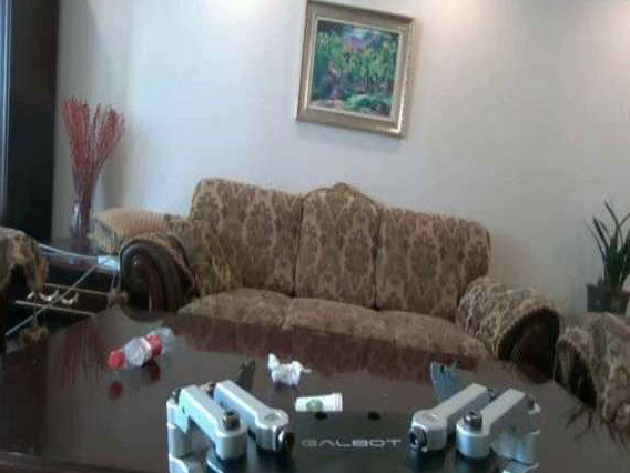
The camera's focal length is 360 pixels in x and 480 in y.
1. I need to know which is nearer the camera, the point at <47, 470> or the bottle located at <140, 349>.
point at <47, 470>
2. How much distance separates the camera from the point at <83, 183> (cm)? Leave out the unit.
263.0
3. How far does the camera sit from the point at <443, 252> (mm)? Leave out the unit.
2480
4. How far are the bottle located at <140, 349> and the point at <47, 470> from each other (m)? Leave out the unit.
0.343
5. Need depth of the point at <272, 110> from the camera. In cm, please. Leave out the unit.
283.7
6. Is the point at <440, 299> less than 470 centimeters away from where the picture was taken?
Yep
